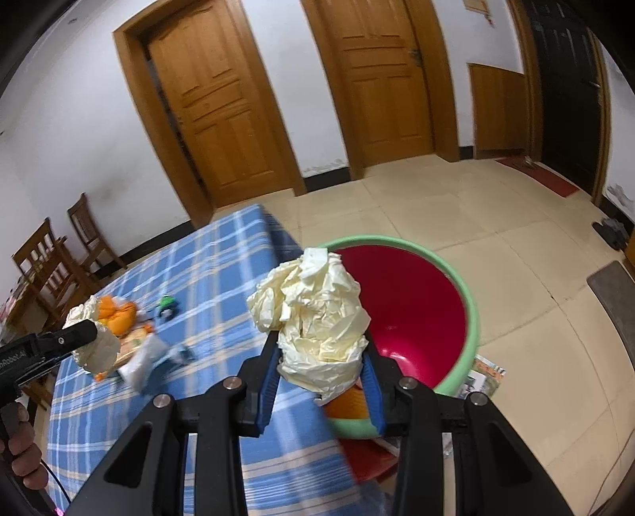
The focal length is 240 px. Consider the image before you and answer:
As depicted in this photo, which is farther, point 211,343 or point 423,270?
point 423,270

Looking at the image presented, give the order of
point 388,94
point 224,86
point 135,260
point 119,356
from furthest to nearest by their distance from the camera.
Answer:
point 135,260, point 388,94, point 224,86, point 119,356

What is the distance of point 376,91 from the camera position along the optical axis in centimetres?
146.1

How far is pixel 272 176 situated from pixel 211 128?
2.249 feet

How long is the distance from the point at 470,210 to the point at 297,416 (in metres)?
1.41

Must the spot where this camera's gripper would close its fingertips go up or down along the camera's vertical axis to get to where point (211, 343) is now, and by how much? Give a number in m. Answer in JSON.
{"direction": "down", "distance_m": 0.034}

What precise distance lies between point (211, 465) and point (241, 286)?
25.2cm

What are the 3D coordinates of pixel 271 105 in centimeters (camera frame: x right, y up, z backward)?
(-31.1, 113.0, -131.2)

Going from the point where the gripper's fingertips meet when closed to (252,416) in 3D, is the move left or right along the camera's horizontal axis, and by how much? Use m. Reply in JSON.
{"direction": "left", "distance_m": 0.022}

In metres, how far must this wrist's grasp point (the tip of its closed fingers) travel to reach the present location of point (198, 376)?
0.15

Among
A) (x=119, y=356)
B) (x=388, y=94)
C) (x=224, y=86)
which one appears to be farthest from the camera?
(x=388, y=94)

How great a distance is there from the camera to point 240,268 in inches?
12.25

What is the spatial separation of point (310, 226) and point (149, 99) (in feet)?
5.27

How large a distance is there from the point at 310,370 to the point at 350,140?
1786 mm

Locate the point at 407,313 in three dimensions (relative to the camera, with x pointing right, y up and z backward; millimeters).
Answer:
(142, -60, -368)

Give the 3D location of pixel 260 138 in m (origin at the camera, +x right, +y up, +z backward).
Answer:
(-0.448, 1.072, -1.647)

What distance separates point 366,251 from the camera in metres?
0.33

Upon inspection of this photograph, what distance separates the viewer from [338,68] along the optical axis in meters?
1.21

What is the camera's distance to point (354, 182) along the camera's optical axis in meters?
1.73

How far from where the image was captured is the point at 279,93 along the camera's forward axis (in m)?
1.25

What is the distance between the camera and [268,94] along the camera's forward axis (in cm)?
125.4

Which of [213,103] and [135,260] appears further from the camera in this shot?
[135,260]

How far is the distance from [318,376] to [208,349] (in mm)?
174

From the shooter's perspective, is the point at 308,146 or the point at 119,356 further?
the point at 308,146

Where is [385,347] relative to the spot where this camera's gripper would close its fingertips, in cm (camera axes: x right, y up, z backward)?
(12.4, -9.9, -30.4)

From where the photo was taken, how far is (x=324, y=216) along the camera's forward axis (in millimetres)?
1468

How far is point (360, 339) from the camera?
0.10 m
